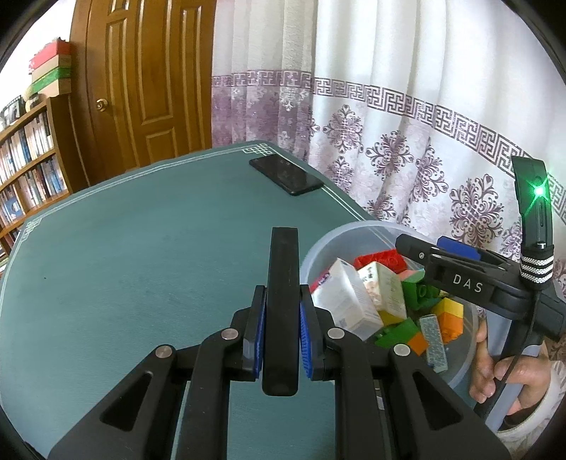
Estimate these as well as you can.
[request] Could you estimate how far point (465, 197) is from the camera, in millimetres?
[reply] 268 mm
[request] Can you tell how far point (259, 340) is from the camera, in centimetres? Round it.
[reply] 8 cm
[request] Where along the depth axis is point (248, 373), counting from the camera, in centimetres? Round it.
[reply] 7 cm
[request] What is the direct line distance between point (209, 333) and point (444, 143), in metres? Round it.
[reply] 0.46 m
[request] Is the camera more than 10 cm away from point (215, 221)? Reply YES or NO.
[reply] YES
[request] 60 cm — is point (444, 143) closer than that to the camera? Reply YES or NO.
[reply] YES
